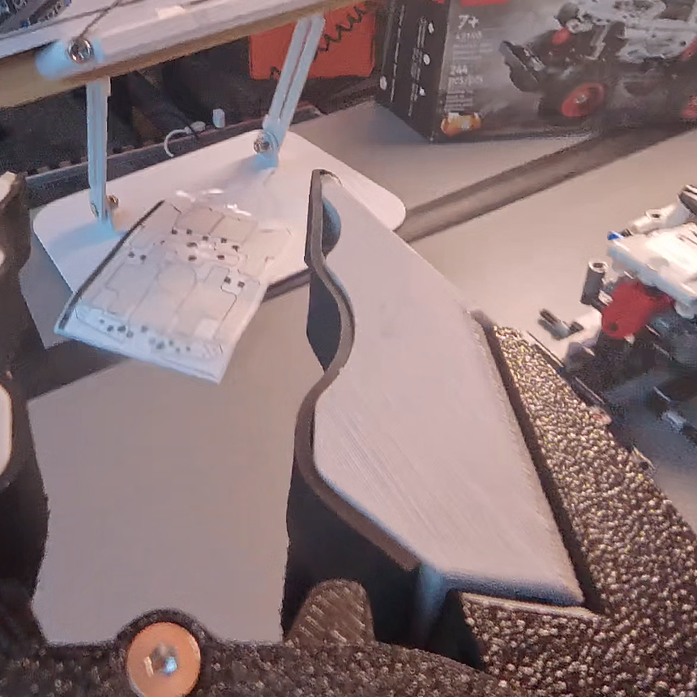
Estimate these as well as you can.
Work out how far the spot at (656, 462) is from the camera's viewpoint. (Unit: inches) 13.3 in
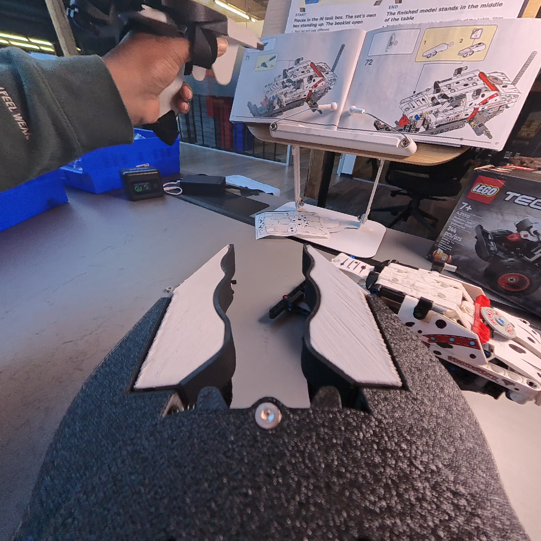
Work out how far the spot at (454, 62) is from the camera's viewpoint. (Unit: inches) 10.5 in
